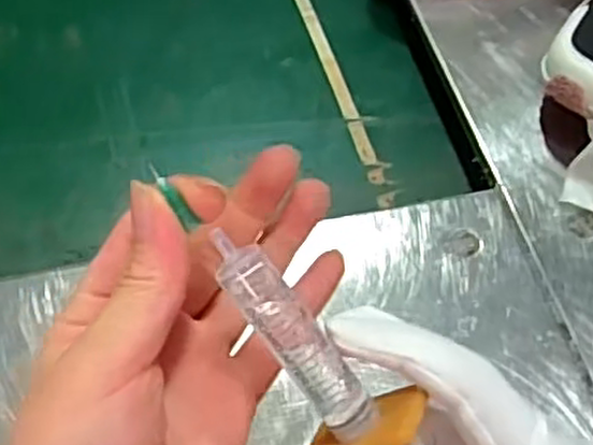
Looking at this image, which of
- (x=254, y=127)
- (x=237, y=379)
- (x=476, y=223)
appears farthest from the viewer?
(x=254, y=127)

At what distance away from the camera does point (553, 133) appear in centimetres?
50.0

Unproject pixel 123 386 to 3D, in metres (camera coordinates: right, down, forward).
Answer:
(-0.048, 0.045, 0.224)

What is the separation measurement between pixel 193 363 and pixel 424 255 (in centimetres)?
21.4

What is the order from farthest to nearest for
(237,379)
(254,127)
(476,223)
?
(254,127)
(476,223)
(237,379)

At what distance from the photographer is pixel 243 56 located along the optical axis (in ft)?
1.965

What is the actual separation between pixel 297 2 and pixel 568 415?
380 mm

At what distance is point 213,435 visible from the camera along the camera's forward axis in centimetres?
26.2

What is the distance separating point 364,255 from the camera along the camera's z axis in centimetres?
45.2

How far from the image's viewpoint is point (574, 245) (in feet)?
1.511

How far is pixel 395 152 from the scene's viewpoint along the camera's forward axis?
0.542 meters

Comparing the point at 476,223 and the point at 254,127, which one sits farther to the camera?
the point at 254,127

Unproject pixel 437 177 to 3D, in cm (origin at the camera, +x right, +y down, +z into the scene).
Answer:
(9.5, -3.1, 52.6)

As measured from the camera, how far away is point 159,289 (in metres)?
0.238

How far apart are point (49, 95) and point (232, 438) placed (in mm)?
381

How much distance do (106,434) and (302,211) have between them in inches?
4.22

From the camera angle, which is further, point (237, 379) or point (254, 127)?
point (254, 127)

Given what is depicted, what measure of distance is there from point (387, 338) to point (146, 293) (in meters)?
0.076

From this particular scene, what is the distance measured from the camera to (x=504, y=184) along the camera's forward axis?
0.487 meters

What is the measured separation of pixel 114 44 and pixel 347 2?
0.623 ft

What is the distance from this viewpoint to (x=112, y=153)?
0.542 m

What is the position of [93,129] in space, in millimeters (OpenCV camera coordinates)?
(-142, -67, 555)
